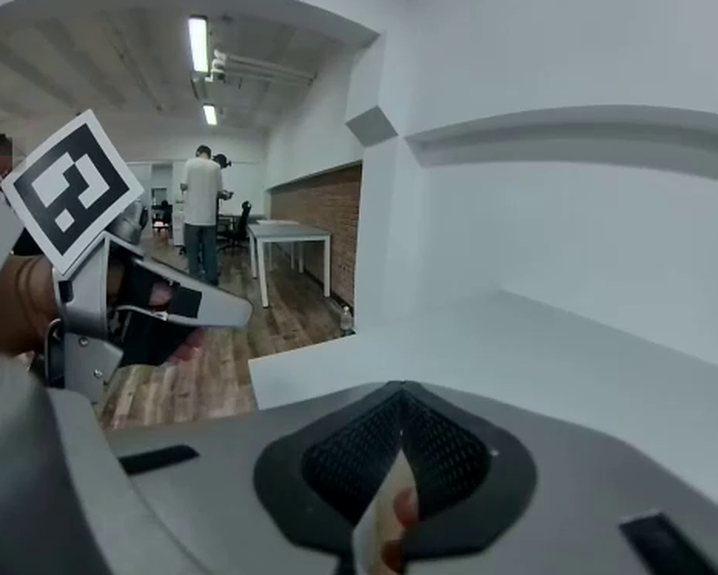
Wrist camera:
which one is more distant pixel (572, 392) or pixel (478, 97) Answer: pixel (478, 97)
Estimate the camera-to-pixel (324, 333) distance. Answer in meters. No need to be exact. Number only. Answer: 2.03
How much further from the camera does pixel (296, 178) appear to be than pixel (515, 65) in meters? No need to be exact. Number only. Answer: 2.69
